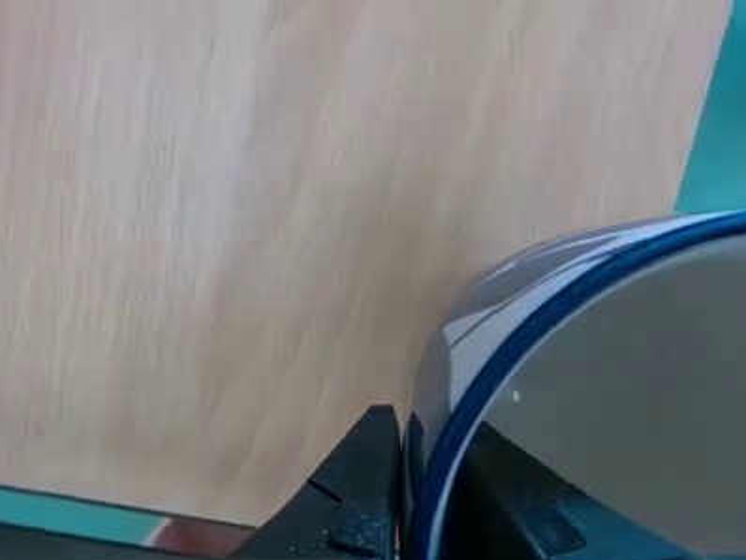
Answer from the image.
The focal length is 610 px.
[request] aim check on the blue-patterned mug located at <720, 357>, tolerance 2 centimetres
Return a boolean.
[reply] False
